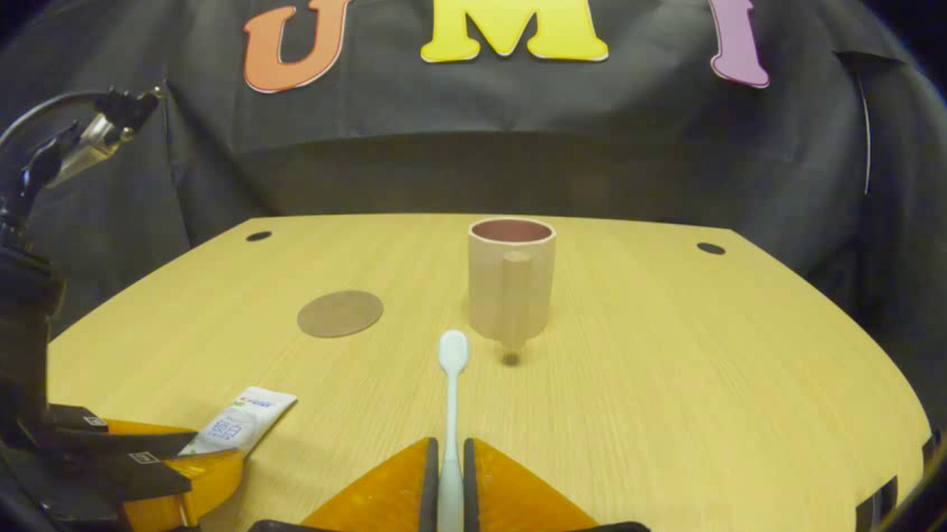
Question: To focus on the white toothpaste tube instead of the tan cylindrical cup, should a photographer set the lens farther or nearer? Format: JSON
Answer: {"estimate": "nearer"}

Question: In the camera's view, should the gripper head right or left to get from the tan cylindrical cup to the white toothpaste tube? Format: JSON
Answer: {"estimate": "left"}

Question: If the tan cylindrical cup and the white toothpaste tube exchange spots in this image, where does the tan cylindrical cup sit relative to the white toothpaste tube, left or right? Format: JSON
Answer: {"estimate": "left"}

